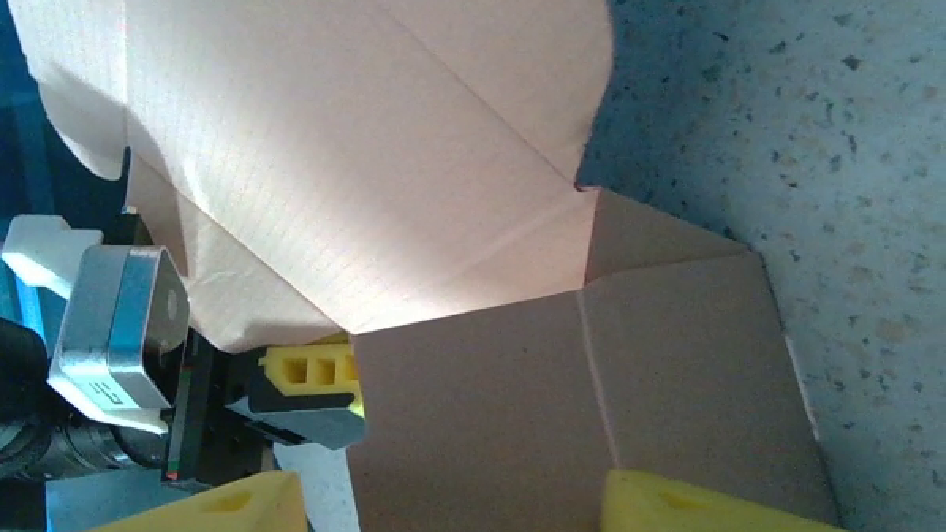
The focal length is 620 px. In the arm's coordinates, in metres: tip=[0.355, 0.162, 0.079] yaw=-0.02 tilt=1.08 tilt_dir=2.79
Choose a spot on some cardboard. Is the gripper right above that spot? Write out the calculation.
Cardboard: at (505, 410)
Spot straight below the gripper: (485, 490)
Gap right in the image: about -0.002 m
Gap up in the image: about 0.011 m
Image right, in the arm's axes = (cos(yaw), sin(yaw)) = (cos(-0.02), sin(-0.02)) = (1.000, -0.020)
Image up, in the arm's axes = (-sin(yaw), cos(yaw)) = (0.020, 1.000)
Move = gap right * image right + gap up * image up = -0.002 * (1.000, -0.020) + 0.011 * (0.020, 1.000) = (-0.002, 0.011) m
Target = tip + move = (0.355, 0.162) + (-0.002, 0.011) = (0.353, 0.173) m
Length of the move = sqrt((-0.002)^2 + 0.011^2) = 0.011 m
Lined up (within 0.02 m)? 0.011 < 0.02, so yes
